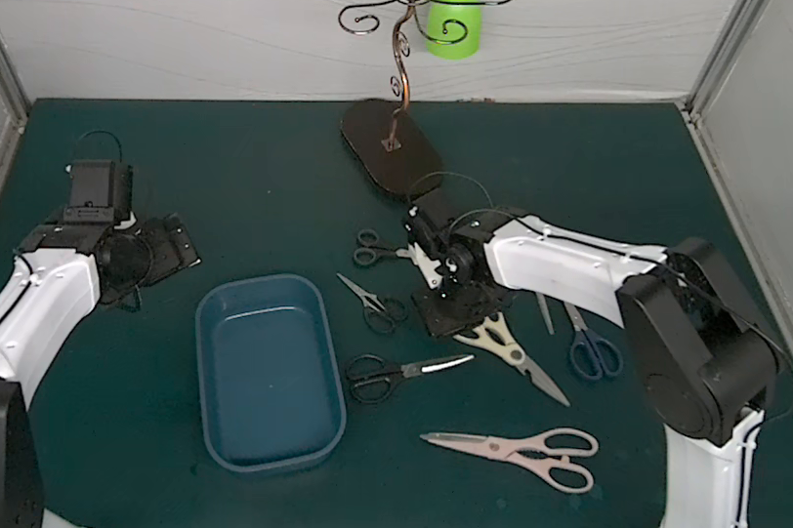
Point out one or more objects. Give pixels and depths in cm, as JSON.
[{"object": "pink handled scissors", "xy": [566, 469], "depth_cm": 84.6}]
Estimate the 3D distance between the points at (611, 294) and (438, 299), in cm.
34.1
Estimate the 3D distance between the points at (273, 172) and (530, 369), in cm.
48.9
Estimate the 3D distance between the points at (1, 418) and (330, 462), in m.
0.502
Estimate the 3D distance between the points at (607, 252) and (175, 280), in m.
0.477
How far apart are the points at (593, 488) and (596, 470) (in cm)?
2.4
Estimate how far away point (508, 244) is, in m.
0.687
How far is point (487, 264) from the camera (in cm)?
71.3
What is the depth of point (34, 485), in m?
0.477
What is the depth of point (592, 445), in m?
0.864
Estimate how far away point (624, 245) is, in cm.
60.6
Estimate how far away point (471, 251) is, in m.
0.725
